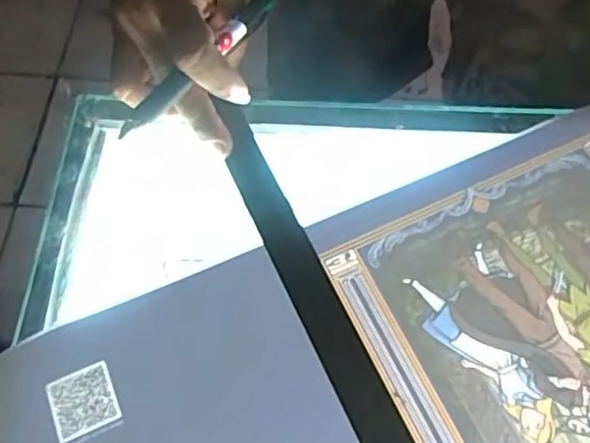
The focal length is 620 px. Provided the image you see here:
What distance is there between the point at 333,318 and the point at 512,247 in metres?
0.10

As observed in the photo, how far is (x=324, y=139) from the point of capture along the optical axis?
382 millimetres

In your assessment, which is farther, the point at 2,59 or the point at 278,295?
the point at 2,59

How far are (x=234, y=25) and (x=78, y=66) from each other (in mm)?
1034

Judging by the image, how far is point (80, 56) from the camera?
50.21 inches

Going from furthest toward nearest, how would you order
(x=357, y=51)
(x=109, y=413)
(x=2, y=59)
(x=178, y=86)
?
(x=2, y=59), (x=357, y=51), (x=178, y=86), (x=109, y=413)

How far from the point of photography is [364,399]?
0.965 feet

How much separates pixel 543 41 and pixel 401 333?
0.29 m

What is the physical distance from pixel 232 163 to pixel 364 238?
0.280 ft

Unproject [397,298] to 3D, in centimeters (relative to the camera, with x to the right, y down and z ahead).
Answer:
(5.2, 3.9, 31.6)

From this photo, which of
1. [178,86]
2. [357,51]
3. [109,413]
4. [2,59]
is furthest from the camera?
[2,59]

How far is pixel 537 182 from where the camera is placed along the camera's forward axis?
0.34 m

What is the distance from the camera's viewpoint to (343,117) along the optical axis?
1.223 ft

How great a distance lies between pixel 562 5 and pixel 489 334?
28.1 centimetres

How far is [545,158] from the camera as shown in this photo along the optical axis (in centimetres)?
34.9

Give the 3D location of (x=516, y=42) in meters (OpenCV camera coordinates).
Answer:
(0.176, -0.142, 0.479)

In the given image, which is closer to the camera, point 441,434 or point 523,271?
point 441,434

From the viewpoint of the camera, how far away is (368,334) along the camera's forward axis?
1.011 feet

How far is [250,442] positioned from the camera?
0.946 ft

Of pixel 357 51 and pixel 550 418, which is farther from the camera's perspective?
pixel 357 51

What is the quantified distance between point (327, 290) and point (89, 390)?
0.12 metres

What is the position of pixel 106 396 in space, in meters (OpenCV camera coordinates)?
(-0.087, 0.080, 0.290)

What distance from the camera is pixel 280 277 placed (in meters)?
0.32
